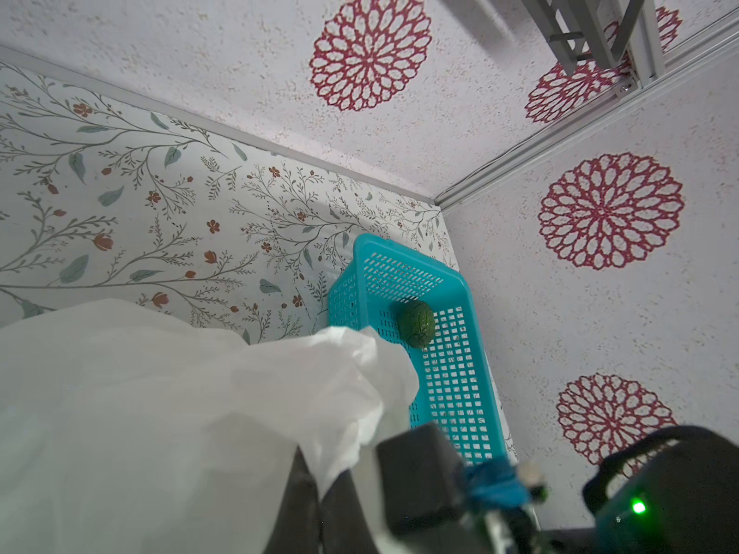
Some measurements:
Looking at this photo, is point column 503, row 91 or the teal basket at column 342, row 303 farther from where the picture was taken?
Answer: point column 503, row 91
